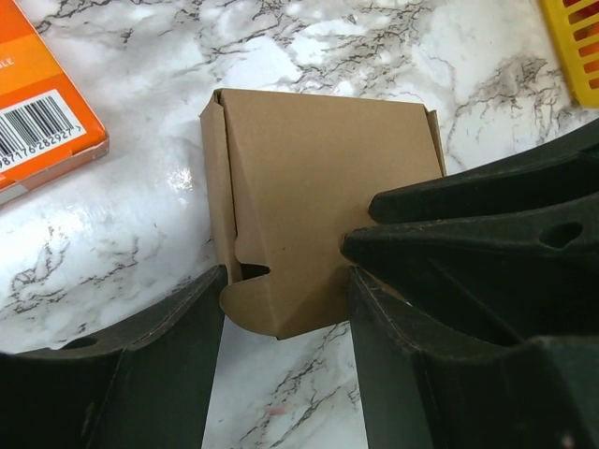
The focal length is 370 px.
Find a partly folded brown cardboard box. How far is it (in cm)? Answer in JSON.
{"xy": [318, 196], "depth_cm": 16.1}
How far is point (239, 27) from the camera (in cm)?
19.1
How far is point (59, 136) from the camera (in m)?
0.13
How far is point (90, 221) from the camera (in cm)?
15.6
